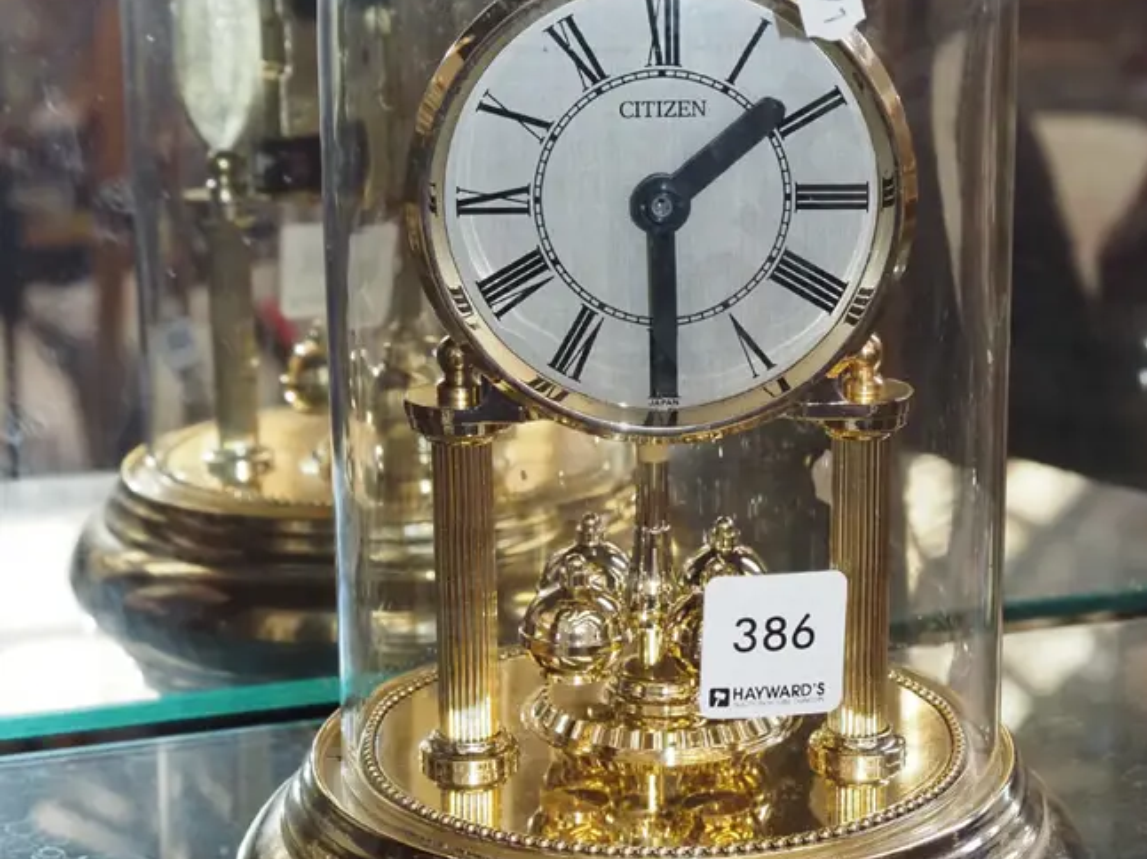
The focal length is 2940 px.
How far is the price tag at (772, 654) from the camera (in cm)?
48.8
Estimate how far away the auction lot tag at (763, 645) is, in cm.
48.8
